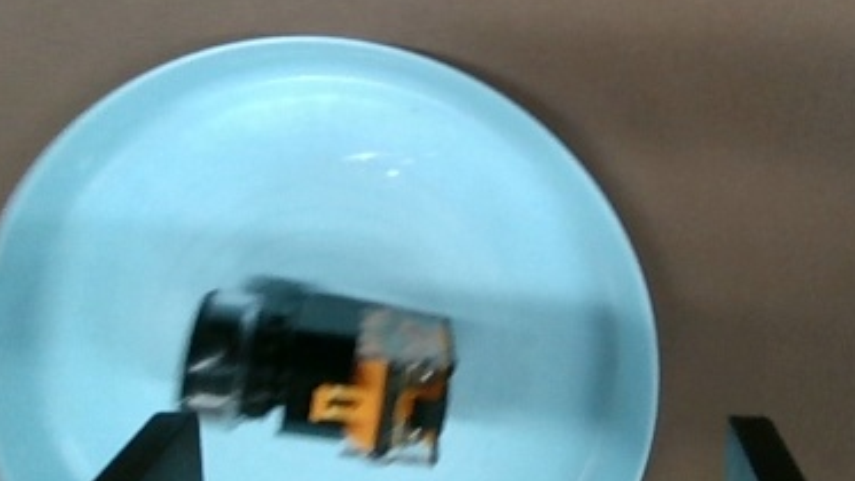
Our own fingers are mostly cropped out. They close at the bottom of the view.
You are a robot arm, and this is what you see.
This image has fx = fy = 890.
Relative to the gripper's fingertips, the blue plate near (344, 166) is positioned 4 centimetres to the left, 4 centimetres up and 9 centimetres forward.
